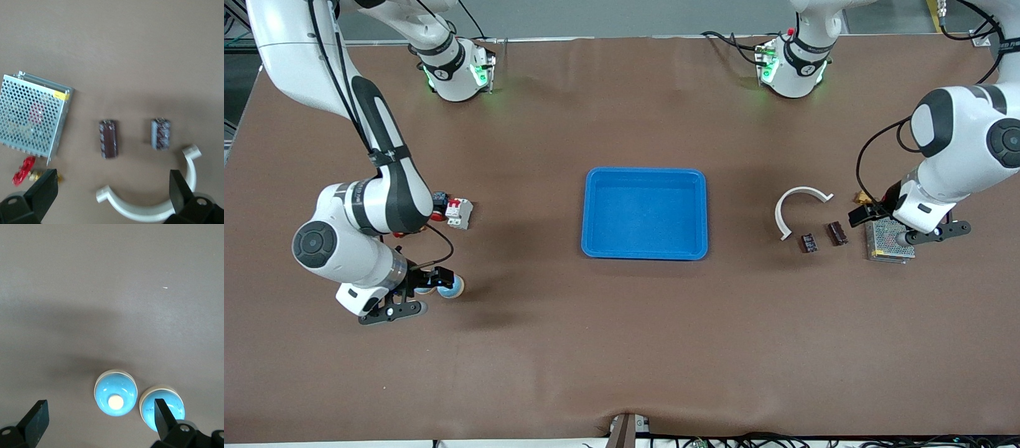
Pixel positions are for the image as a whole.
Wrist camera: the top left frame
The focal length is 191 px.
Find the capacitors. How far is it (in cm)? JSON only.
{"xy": [109, 138], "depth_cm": 31.8}
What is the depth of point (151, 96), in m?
0.326
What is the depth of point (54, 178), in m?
0.145
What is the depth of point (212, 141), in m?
0.337
